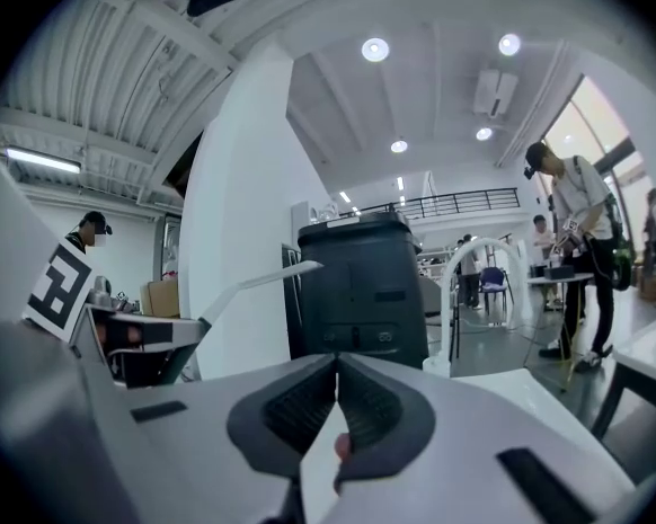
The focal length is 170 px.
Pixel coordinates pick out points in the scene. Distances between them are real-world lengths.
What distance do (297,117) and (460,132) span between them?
4.79 metres

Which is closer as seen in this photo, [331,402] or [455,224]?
[331,402]

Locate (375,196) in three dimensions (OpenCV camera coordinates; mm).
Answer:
(1734, -2415, 5885)

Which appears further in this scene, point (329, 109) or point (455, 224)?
point (455, 224)

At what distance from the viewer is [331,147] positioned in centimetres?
492.7

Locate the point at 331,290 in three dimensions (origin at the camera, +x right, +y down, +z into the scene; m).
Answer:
(0.016, 0.115, 0.685)

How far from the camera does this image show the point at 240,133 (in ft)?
1.48

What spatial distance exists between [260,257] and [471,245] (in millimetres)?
539

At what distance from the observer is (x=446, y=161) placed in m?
4.38

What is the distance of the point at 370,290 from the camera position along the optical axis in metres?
0.63

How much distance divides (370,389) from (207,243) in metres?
0.51

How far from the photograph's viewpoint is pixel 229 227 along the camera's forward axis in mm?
416

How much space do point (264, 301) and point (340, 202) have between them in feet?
20.76

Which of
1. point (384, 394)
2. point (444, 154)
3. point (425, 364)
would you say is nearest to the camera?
point (384, 394)

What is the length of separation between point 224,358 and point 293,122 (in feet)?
18.24

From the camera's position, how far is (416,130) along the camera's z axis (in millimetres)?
3941

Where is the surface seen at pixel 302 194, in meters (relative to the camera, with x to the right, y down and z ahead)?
(-0.380, -0.997, 2.419)

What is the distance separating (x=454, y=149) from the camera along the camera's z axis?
400.8 centimetres

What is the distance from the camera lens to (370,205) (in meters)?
6.21

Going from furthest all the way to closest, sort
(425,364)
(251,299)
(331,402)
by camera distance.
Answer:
(251,299) > (425,364) > (331,402)

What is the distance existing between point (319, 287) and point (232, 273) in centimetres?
37.3

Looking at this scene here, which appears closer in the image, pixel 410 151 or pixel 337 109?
pixel 337 109

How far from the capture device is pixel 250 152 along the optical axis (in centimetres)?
49.1
